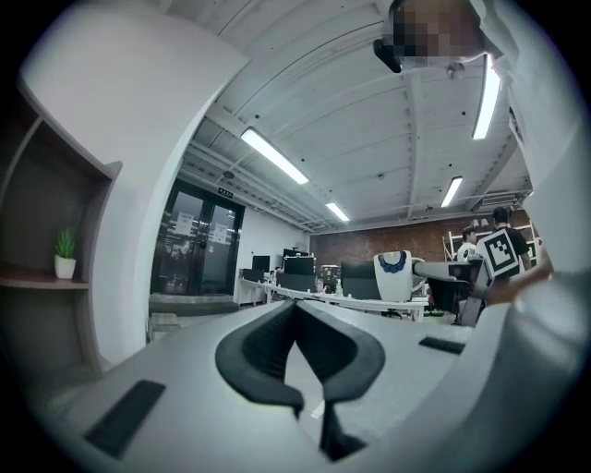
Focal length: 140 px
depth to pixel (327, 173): 2.51m.
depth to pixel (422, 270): 0.20m.
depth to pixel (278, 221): 4.56m.
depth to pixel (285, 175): 2.64m.
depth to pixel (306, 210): 3.81m.
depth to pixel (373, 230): 4.15m.
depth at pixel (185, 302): 2.24m.
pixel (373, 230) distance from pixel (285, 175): 3.30m.
